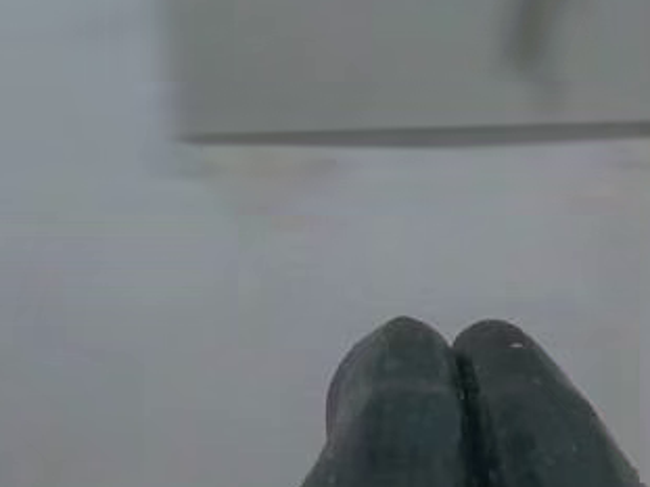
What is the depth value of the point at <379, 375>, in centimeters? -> It's 7.9 cm away.
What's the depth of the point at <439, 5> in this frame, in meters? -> 0.451 m or so.
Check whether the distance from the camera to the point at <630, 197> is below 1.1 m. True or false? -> True.
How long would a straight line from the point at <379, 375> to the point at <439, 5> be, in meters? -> 0.400 m
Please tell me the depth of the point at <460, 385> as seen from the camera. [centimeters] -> It's roughly 8.2 cm from the lens.
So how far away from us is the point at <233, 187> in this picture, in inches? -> Around 20.4 in.
